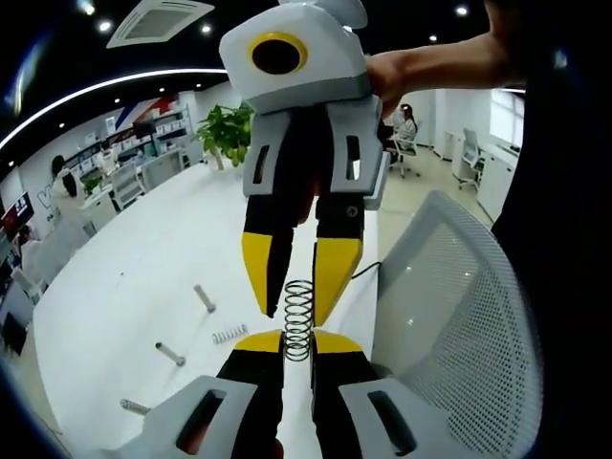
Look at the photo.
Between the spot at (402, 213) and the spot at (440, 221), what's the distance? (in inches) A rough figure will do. Approximately 78in.
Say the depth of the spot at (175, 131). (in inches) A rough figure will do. Approximately 188in.
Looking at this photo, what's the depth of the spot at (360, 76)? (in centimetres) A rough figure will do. Approximately 8cm.
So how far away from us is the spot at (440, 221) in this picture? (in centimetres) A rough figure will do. Approximately 22cm.
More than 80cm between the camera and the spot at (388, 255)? No.
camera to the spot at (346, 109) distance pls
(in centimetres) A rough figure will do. Approximately 10cm.
